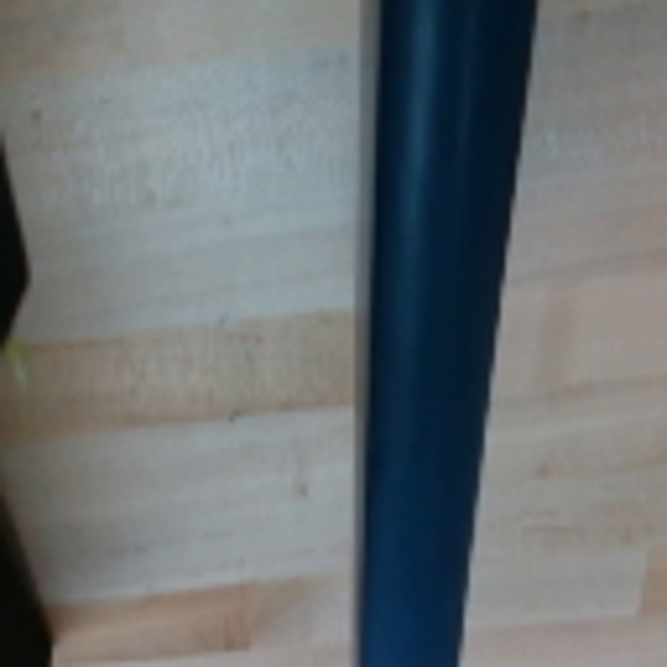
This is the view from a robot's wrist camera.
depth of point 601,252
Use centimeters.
Maybe 23.2 cm.

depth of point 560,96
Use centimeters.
Maybe 21.0 cm.

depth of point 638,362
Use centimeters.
Maybe 25.1 cm.

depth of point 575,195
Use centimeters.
Maybe 22.4 cm.

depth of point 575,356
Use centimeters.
Maybe 25.1 cm.

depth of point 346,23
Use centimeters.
Maybe 19.9 cm.

